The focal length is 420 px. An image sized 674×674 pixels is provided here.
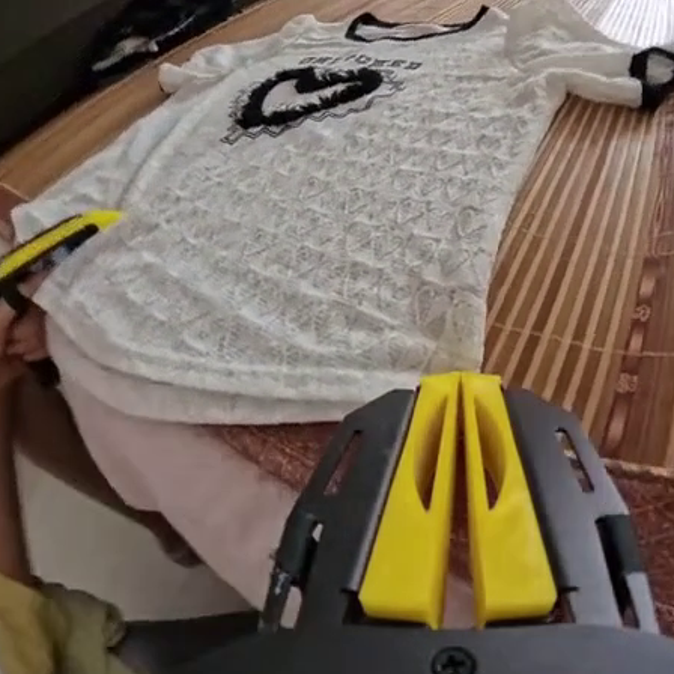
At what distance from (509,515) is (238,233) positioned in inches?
12.12

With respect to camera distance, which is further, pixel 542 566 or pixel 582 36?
pixel 582 36

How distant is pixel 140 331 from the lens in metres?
0.301

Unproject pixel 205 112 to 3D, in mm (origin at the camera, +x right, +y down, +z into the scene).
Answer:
(-209, -318, 570)

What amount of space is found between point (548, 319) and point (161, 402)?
0.235 m

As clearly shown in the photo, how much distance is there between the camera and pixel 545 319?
0.651ft

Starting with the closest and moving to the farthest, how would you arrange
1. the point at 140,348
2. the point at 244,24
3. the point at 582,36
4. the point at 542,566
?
the point at 542,566 < the point at 140,348 < the point at 582,36 < the point at 244,24

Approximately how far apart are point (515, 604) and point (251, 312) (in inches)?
9.31

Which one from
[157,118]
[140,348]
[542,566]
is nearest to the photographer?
[542,566]

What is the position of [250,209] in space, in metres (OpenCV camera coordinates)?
(-0.075, -0.104, 0.349)

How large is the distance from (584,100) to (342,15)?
2.466ft

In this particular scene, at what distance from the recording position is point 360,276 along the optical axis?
0.256m

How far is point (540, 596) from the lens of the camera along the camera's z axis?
0.052 meters

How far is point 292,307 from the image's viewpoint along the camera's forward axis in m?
0.259

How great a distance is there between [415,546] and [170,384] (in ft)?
0.751

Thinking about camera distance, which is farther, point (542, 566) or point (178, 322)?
point (178, 322)

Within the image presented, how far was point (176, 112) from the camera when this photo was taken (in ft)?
1.982

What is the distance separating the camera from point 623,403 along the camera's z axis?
154 mm

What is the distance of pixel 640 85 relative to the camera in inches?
11.36

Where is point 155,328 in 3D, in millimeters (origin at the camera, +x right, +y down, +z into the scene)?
(-130, -5, 296)

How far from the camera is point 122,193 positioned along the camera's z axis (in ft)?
1.563

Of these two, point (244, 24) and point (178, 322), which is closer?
point (178, 322)

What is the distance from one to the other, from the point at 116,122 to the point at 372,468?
0.884m
